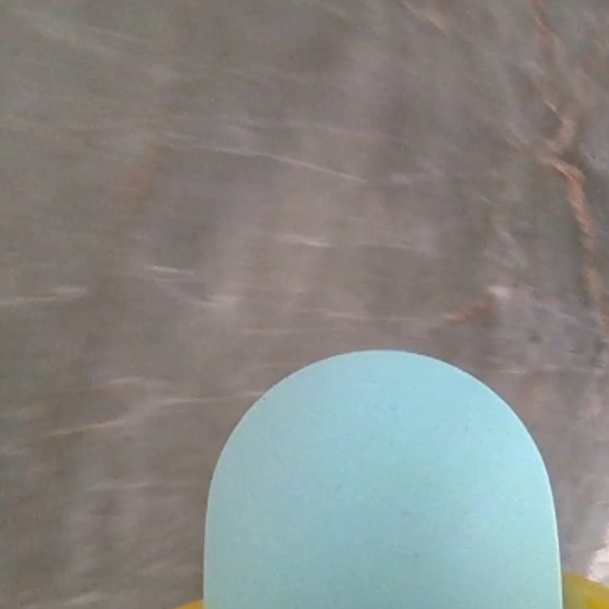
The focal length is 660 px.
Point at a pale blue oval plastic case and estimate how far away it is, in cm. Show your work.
Pixel: (383, 599)
Edges: (204, 562), (559, 562)
Size in pixels = 559 - 204 = 355 px
Actual size: about 4.0 cm
Distance from the camera = focal length * actual size / size in pixels = 660 * 4.0 / 355 = 7.4 cm
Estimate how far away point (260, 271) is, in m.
0.140
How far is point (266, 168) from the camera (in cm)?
14.3
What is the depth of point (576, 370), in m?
0.141
